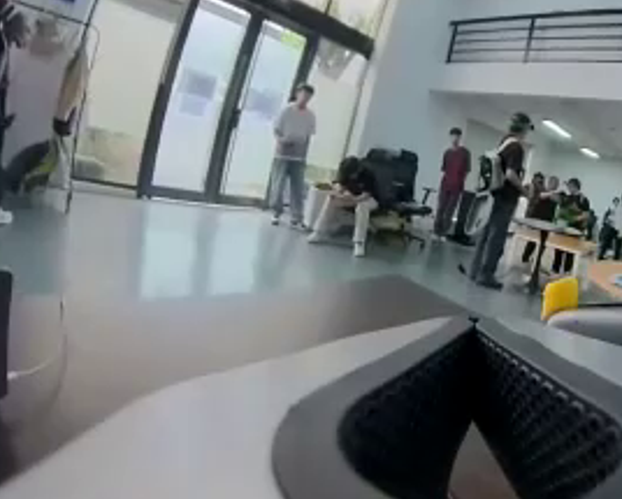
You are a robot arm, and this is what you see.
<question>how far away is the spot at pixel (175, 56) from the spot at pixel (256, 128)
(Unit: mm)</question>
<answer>1282</answer>
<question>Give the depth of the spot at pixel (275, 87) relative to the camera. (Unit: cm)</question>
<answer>433.9</answer>
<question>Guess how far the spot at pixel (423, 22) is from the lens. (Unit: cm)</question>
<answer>453.3</answer>
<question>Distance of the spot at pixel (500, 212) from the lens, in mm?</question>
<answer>2894</answer>
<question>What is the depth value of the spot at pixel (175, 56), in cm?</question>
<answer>362.9</answer>
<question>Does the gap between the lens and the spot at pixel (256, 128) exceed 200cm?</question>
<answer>Yes</answer>
